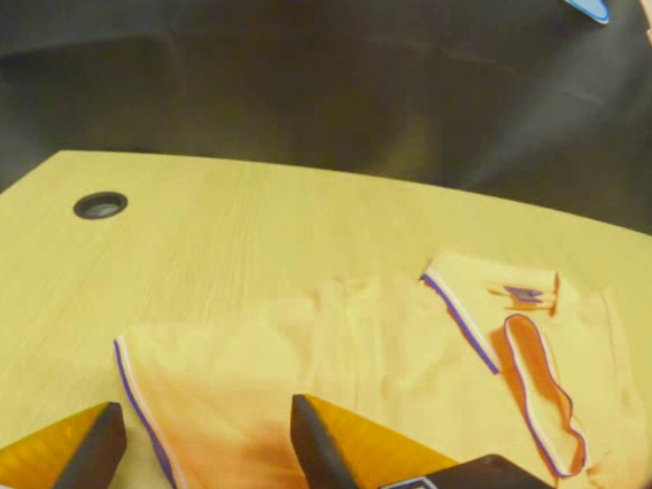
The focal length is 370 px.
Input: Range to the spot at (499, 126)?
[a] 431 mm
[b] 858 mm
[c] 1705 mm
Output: [a]
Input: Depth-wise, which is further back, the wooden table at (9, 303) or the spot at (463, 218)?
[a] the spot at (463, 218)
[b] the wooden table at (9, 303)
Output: [a]
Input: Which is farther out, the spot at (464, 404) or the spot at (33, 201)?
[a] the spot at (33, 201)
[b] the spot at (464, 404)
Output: [a]
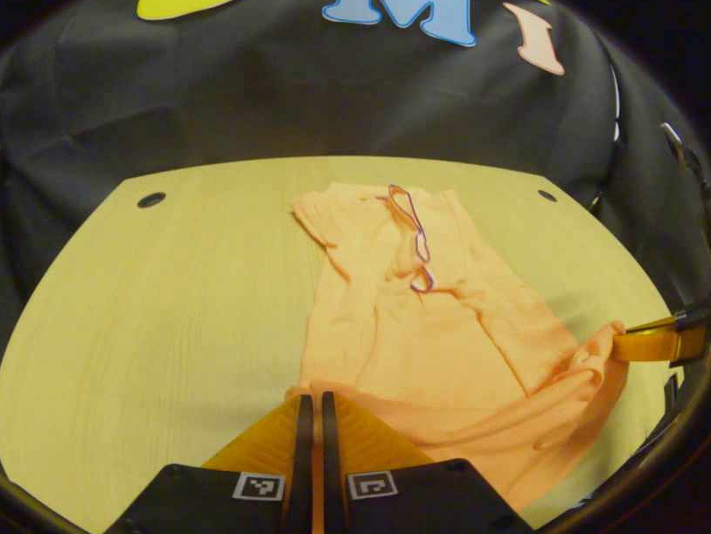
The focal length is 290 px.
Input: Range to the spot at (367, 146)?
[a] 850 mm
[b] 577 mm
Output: [b]
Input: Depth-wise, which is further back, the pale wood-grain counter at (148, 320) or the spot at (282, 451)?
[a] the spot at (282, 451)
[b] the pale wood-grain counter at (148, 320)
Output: [b]
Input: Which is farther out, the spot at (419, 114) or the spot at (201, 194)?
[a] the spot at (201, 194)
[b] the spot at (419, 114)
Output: [b]
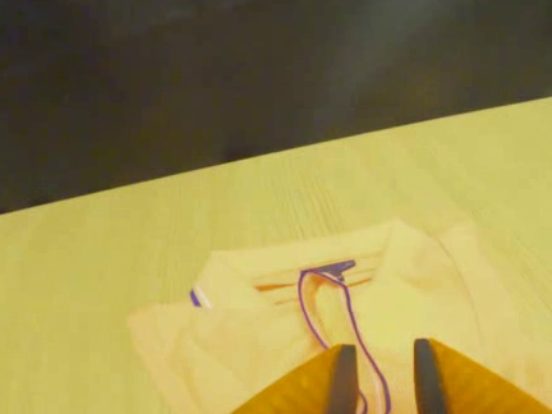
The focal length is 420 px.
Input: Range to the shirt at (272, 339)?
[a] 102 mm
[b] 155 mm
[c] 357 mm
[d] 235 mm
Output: [d]
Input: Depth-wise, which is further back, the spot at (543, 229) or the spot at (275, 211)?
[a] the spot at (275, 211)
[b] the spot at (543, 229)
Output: [a]
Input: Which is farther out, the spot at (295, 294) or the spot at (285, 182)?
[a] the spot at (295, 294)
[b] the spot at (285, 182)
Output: [b]
